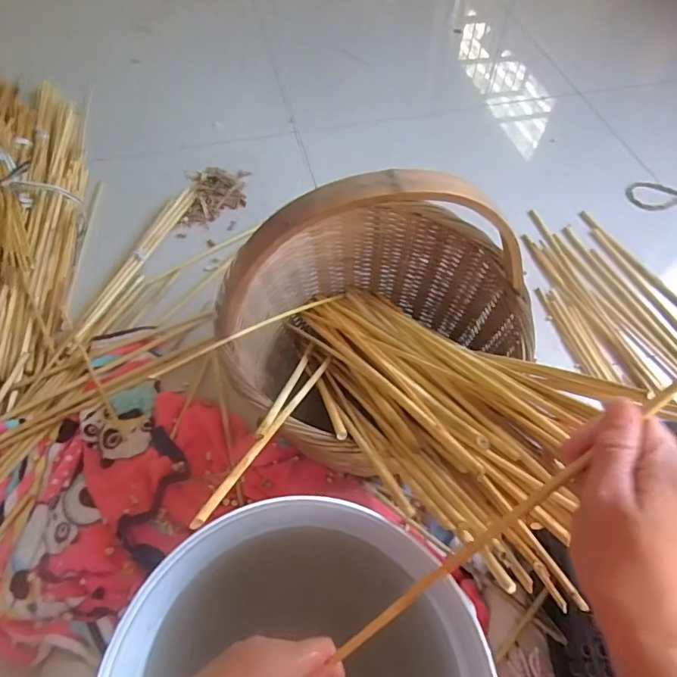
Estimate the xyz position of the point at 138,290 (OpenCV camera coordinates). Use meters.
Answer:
(-0.394, -0.095, 0.966)

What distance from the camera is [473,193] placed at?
1.652ft

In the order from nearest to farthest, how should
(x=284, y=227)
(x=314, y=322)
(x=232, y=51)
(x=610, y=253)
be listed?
(x=284, y=227) → (x=314, y=322) → (x=610, y=253) → (x=232, y=51)

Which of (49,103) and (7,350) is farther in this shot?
(49,103)

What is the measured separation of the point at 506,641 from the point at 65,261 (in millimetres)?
1001

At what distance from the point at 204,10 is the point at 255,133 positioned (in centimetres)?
71.5

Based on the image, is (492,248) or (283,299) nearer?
(492,248)

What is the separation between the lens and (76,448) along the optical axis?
31.04 inches

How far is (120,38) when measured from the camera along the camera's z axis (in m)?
1.526

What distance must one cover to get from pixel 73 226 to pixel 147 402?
0.479 metres

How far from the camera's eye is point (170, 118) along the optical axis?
1308 mm

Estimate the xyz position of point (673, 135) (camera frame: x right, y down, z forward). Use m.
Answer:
(0.871, -0.529, 1.272)

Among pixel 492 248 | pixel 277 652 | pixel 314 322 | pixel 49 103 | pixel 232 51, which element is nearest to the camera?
pixel 277 652

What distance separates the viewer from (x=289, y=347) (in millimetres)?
882

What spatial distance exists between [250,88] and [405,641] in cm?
140.4

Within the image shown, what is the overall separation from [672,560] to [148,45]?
179.2 cm

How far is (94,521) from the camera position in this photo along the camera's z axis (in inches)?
28.18

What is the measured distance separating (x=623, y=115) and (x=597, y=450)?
1439 mm

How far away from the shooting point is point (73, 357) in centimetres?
85.8

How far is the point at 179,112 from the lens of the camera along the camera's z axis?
133.1cm

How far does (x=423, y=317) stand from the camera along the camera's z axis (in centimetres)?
87.0

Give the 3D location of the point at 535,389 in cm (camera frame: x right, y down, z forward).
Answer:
(20.0, 5.2, 49.8)

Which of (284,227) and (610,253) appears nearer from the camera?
(284,227)
